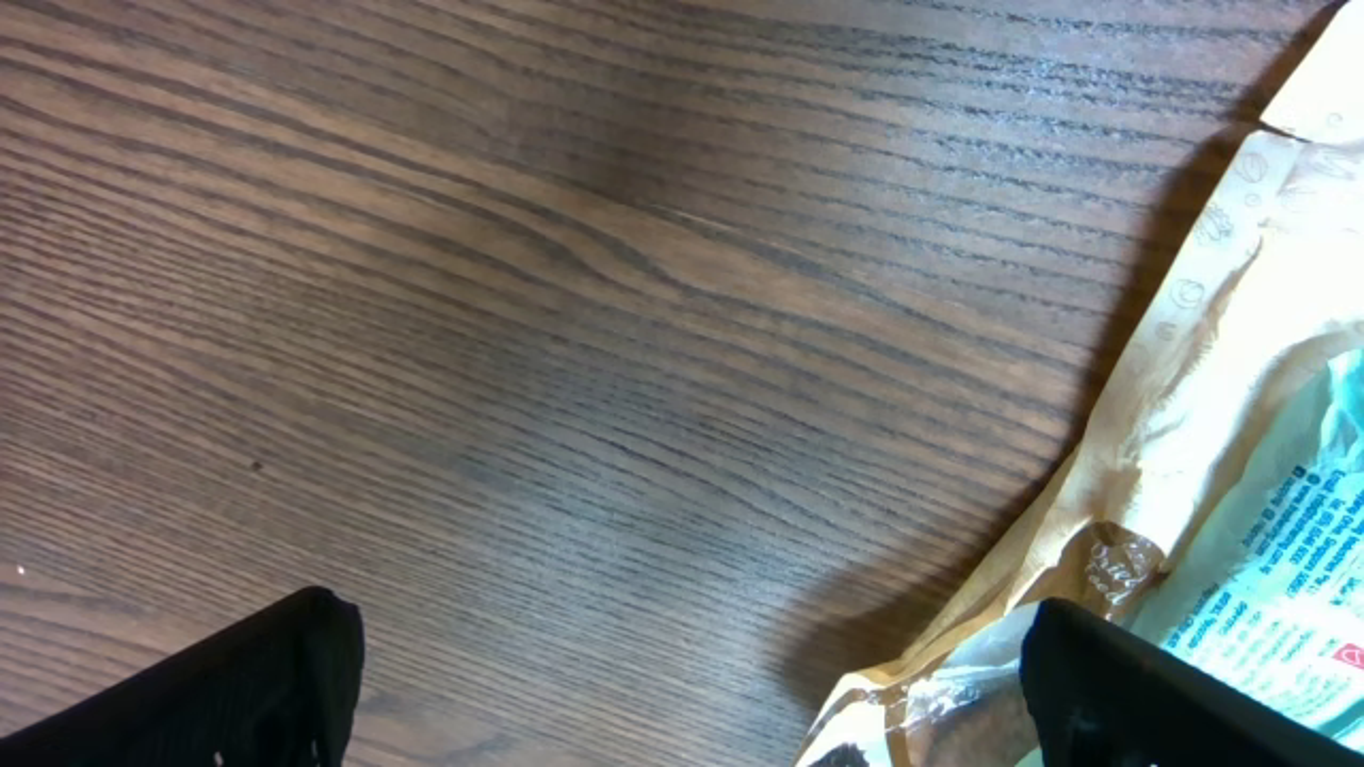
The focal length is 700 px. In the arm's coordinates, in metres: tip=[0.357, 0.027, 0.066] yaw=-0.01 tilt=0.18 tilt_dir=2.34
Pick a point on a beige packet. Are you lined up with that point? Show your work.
Beige packet: at (1258, 307)
Spot straight below the gripper: (720, 429)
Error right in the image ≈ 0.100 m
Error up in the image ≈ 0.037 m
Image right, in the arm's axes = (cos(yaw), sin(yaw)) = (cos(-0.01), sin(-0.01)) = (1.000, -0.010)
Image up, in the arm's axes = (-sin(yaw), cos(yaw)) = (0.010, 1.000)
Move = error right × image right + error up × image up = 0.100 × (1.000, -0.010) + 0.037 × (0.010, 1.000) = (0.100, 0.036) m
Target = tip + move = (0.357, 0.027) + (0.100, 0.036) = (0.457, 0.063) m
Length of the move = √(0.100² + 0.036²) = 0.106 m
Lined up (within 0.02 m)? 0.106 ≥ 0.02, so no
